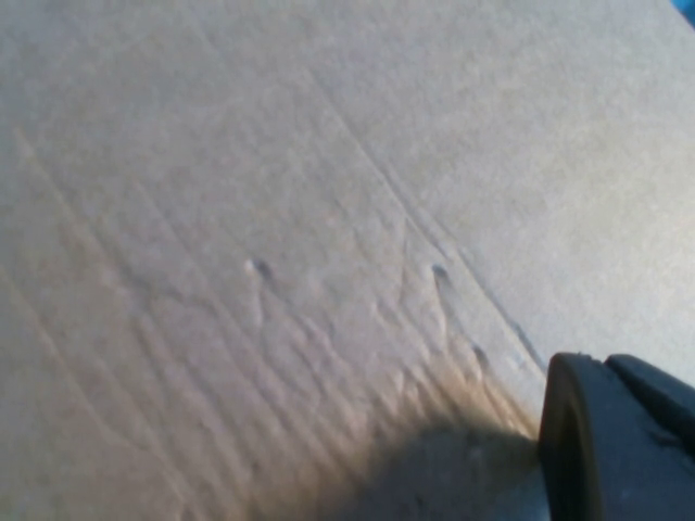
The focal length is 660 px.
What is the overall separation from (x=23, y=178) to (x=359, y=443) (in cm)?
6.7

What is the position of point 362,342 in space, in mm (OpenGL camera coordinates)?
(2, -14, -117)

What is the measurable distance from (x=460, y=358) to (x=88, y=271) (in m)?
0.07

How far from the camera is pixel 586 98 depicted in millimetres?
204

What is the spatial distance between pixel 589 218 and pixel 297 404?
104 mm

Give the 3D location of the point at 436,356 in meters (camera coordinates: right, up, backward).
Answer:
(0.016, -0.017, -0.124)

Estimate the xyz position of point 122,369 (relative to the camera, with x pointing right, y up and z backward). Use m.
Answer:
(-0.032, -0.015, -0.095)

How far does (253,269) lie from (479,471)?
0.174ft

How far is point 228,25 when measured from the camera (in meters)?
0.14

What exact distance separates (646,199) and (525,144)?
44 millimetres

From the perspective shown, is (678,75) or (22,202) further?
(678,75)

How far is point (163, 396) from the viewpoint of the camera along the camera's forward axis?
95 millimetres

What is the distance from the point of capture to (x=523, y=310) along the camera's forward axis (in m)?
0.14

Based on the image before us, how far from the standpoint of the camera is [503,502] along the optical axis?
11.5 cm

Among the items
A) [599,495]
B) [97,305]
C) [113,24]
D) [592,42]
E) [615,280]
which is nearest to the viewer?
[599,495]

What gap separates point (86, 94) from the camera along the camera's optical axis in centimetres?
11.5

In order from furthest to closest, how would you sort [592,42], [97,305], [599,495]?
[592,42], [97,305], [599,495]

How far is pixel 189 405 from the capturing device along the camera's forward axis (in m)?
0.10

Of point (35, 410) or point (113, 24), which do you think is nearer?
point (35, 410)

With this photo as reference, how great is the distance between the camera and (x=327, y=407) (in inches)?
4.23

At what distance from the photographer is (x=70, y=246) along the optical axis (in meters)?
0.10

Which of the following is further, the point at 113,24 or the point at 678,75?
the point at 678,75

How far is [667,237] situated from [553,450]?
102 mm
